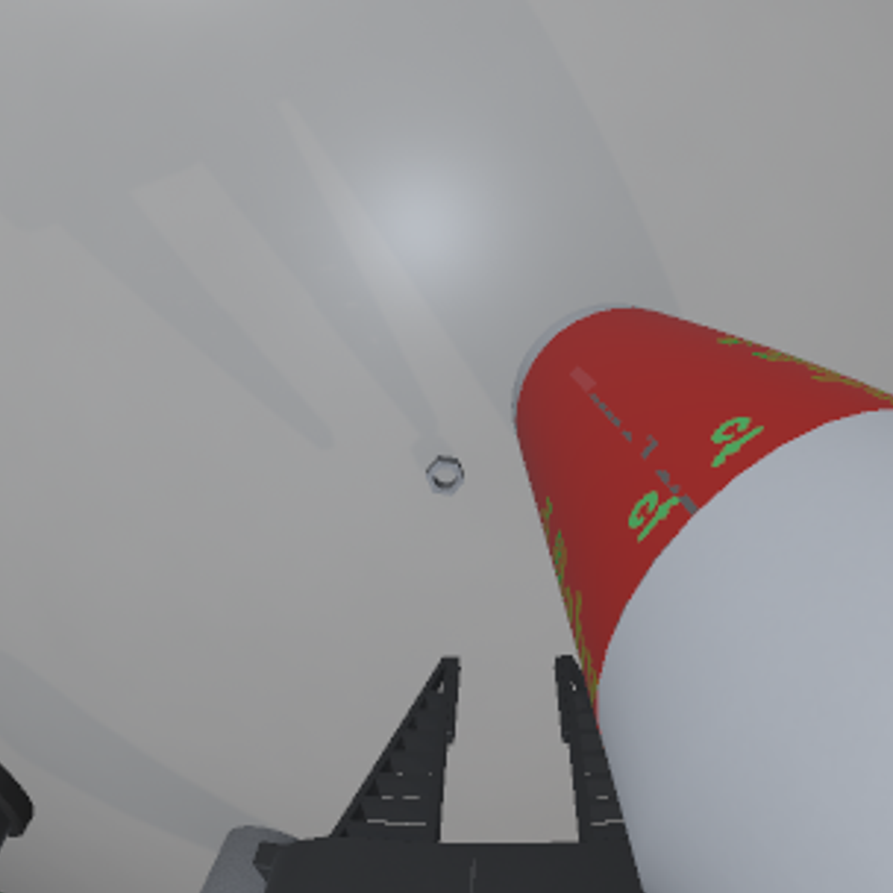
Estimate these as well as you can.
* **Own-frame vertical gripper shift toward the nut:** up
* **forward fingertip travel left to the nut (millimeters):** 36
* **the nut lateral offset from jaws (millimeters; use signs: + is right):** -17
